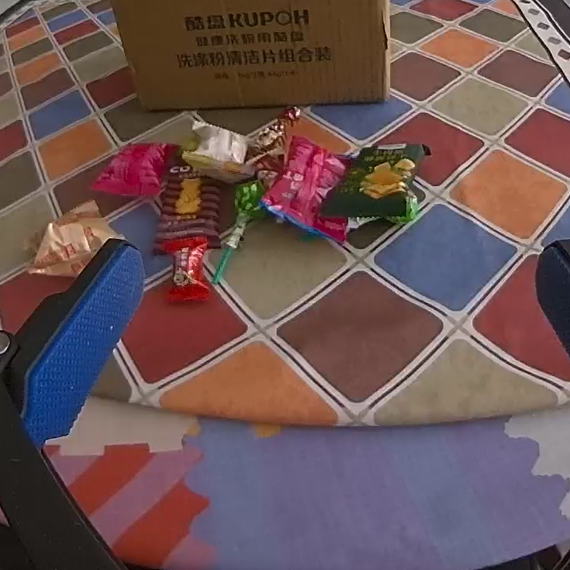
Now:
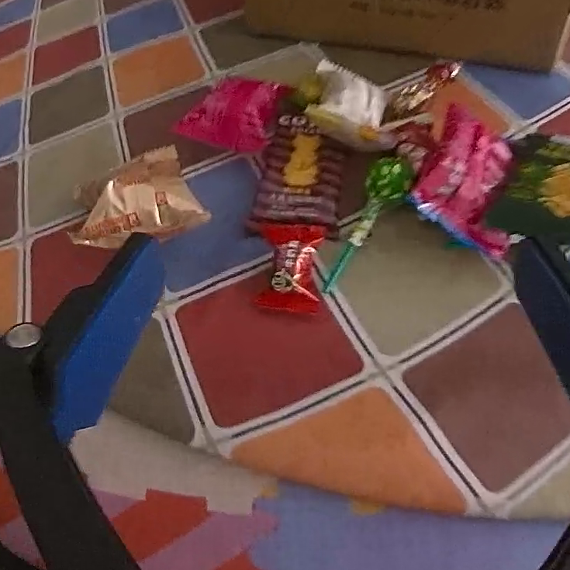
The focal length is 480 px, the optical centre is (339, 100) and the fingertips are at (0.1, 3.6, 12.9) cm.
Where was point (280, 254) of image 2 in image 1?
[177, 258]
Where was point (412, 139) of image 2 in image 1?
[267, 166]
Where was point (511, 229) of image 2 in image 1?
[340, 214]
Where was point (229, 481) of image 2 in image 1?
[162, 426]
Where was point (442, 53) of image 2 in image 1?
[293, 101]
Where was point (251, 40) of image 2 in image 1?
[146, 116]
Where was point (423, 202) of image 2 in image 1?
[272, 205]
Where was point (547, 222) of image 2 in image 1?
[365, 204]
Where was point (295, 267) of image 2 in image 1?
[188, 266]
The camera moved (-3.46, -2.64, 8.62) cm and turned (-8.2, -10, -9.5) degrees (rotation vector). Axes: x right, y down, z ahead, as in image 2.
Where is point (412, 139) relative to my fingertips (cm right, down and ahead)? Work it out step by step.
In image 1: (267, 166)
Lens distortion: small
Without the rotation = (267, 166) rotated by (8.2, 10, 9.5) degrees = (347, 91)
Parallax in x = 347 - 412 = -65 px
Pixels from centre = 347 - 339 = 8 px
Depth = (focal length * move right - pixels from centre * move ahead) / parallax = (480 * (-3.46) - 8 * 8.62) / (-65) = (-1660.8 - 68.96) / (-65) = -1729.76 / (-65) = 26.6 cm
Right of the camera = (x - centre x) * depth / focal length = (412 - 339) * 26.6 / 480 = 4.0 cm
Down from the camera = (y - centre y) * depth / focal length = (139 - 100) * 26.6 / 480 = 2.2 cm
From the fingertips = (right, down, depth) - fingertips = (4.0, 2.2, 26.6) - (0.1, 3.6, 12.9) = (3.9, -1.4, 13.7) cm
Would the fingertips close on that exact spot? no
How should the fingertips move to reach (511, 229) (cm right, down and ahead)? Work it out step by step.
In image 1: (340, 214)
Lens distortion: too large to triangulate
Estimated depth: about 19.9 cm
Right of the camera: about 7.7 cm
Down from the camera: about 5.8 cm
From the fingertips = (right, down, depth) - fingertips = (7.7, 5.8, 19.9) - (0.1, 3.6, 12.9) = (7.6, 2.2, 7.0) cm
Would the fingertips close on that exact spot? no
